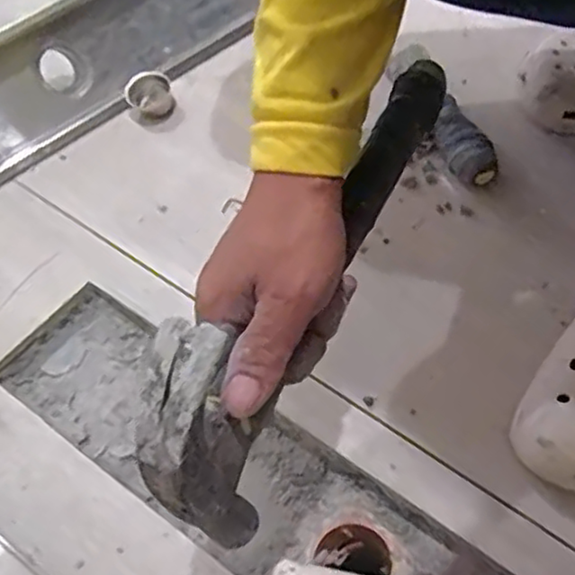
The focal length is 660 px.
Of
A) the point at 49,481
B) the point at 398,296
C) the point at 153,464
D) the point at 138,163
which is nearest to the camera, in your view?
the point at 153,464

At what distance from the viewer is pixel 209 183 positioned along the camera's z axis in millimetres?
614

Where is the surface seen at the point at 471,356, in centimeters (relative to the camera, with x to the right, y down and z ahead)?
(14.1, 5.4, 48.8)

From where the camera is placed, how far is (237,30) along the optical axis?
28.22 inches

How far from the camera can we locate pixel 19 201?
2.032 feet

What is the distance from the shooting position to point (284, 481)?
0.47 metres

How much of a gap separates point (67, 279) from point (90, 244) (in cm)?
3.7

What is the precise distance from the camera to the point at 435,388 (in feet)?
1.56

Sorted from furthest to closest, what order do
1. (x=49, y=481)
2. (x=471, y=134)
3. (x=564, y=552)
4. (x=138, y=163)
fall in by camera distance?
(x=138, y=163) > (x=471, y=134) > (x=49, y=481) > (x=564, y=552)

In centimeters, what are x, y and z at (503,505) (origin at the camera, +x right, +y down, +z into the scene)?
(14.5, 14.7, 42.0)

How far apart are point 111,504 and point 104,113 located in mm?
381

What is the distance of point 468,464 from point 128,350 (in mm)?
284

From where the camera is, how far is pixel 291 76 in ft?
1.04

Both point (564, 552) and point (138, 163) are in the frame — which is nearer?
point (564, 552)

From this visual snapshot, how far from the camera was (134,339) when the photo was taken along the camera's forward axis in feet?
1.83

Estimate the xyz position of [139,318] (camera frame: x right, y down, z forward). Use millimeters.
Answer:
(-116, 28, 557)

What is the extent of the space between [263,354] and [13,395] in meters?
0.30

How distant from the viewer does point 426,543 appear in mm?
442

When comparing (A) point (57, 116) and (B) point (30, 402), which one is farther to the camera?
(A) point (57, 116)

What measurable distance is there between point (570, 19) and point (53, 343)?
1.601 feet

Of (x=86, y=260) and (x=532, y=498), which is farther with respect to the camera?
(x=86, y=260)

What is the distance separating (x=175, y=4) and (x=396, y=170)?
1.276ft

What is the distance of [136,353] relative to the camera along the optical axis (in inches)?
21.72
